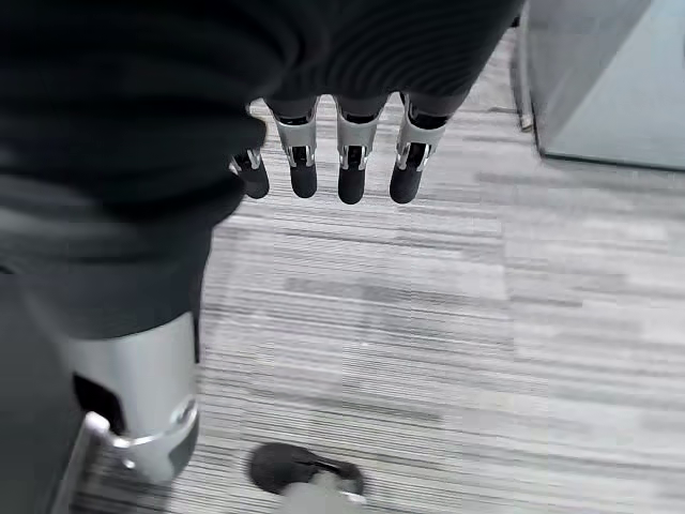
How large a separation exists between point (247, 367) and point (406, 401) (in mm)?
270

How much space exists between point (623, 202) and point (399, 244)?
0.466m

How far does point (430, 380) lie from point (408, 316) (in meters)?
0.113

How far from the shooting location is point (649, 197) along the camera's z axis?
26.82 inches

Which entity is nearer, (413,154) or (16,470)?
(413,154)

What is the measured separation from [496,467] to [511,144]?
0.662m

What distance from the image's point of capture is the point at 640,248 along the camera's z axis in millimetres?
634

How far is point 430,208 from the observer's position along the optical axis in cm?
70.2

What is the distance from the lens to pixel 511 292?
0.611 metres

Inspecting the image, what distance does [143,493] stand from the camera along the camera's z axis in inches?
20.18

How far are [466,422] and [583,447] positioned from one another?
0.170 meters

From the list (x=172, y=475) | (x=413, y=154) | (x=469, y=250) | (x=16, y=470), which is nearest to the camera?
(x=172, y=475)

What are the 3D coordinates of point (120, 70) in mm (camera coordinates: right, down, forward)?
(-26, -26, 43)

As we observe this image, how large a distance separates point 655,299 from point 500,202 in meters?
0.313

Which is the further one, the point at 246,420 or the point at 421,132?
the point at 246,420

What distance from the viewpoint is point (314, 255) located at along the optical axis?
667 millimetres

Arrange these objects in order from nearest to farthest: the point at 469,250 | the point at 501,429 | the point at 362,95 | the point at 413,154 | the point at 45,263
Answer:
the point at 45,263, the point at 362,95, the point at 413,154, the point at 501,429, the point at 469,250

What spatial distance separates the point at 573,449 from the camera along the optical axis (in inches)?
19.55

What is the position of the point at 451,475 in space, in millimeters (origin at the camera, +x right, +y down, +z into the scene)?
(185, 297, 492)

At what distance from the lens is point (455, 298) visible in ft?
2.009

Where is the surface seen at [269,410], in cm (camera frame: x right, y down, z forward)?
(-9.1, 22.5, 54.7)

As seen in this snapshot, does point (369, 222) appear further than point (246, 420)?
Yes

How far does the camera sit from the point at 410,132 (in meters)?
0.126
